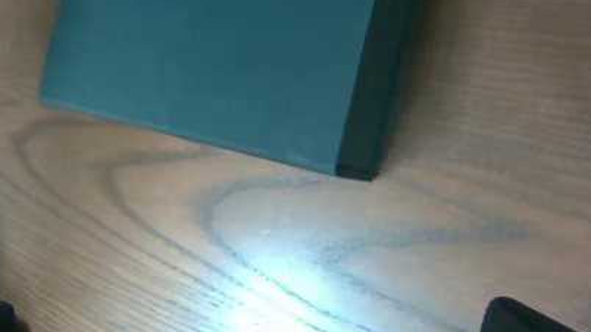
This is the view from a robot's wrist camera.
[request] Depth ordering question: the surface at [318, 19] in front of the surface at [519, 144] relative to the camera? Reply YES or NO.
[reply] YES
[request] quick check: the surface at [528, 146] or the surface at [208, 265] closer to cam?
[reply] The surface at [528, 146]
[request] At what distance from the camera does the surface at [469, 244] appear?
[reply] 269 mm
